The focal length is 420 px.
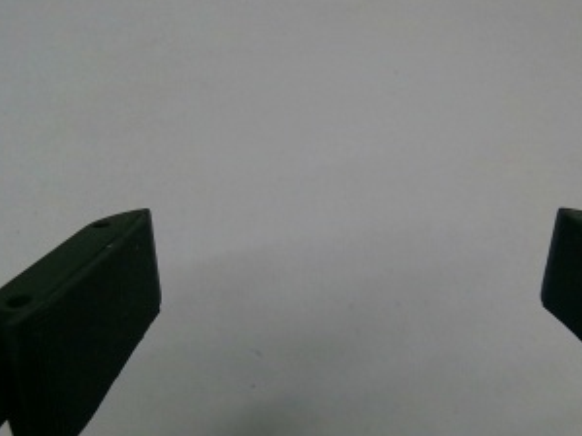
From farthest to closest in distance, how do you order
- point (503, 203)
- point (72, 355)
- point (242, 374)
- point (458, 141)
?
point (458, 141) → point (503, 203) → point (242, 374) → point (72, 355)

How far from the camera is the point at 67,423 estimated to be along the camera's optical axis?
6.8cm

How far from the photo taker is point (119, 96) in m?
0.210

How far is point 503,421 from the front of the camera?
132mm

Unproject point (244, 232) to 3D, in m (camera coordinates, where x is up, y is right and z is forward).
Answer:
(-0.006, -0.018, 0.169)

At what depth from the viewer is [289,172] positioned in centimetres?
18.8

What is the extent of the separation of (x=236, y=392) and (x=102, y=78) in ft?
0.550

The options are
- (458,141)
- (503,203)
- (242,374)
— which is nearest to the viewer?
(242,374)

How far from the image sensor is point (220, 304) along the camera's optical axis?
15.1cm

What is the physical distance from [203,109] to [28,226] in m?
0.090

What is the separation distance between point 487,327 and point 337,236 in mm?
66

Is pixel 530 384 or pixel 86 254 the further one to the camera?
pixel 530 384

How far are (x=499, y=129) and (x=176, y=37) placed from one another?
183 mm

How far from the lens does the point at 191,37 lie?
0.241 meters

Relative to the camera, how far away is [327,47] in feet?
0.805

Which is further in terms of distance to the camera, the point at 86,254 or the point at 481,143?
the point at 481,143

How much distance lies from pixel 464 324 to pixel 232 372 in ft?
0.278

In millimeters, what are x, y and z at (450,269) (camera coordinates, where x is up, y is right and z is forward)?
(-21, 64, 164)

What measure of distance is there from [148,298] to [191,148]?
0.114 metres

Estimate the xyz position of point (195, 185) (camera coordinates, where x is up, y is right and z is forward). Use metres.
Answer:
(0.013, -0.040, 0.181)

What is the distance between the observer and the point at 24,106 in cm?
20.2

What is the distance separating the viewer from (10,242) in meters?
0.161

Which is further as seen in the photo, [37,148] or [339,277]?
[37,148]
